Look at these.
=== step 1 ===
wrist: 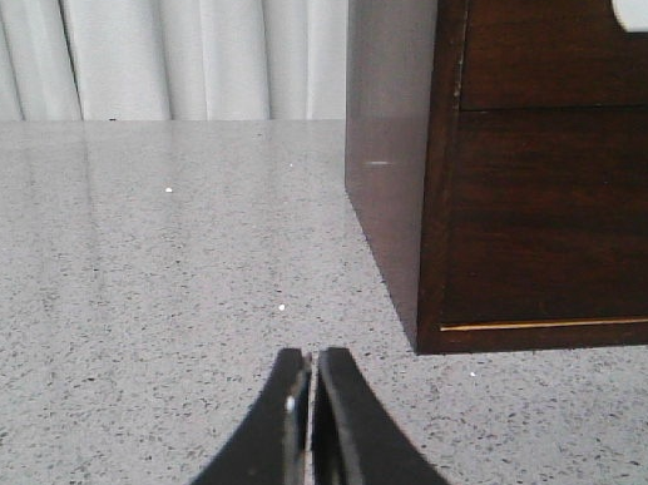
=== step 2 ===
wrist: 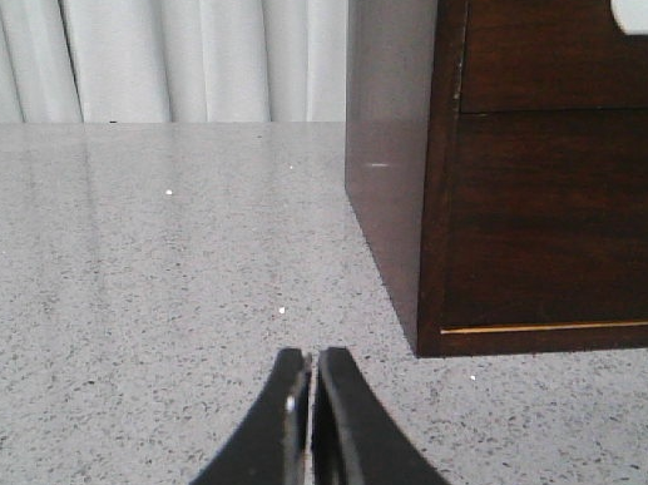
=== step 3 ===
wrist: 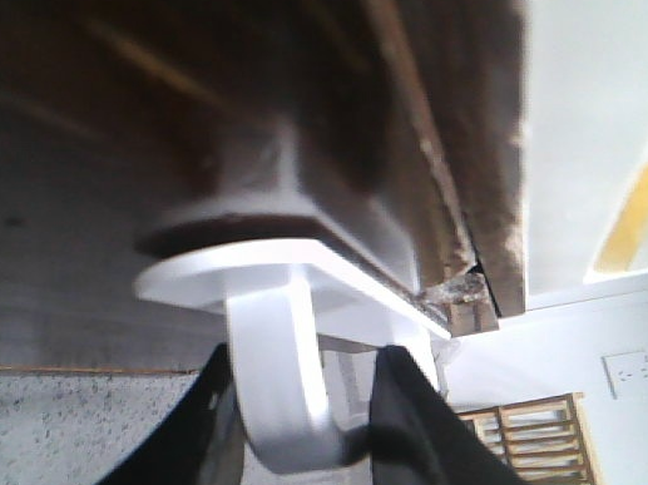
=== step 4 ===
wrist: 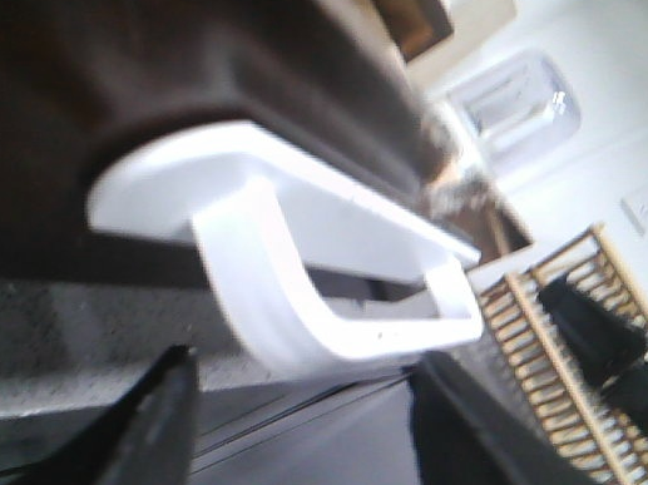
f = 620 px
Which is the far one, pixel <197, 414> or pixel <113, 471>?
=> pixel <197, 414>
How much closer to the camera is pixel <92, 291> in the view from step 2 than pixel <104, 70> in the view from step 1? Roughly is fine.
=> 14 in
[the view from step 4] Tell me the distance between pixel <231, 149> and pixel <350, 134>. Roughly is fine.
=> 1 in
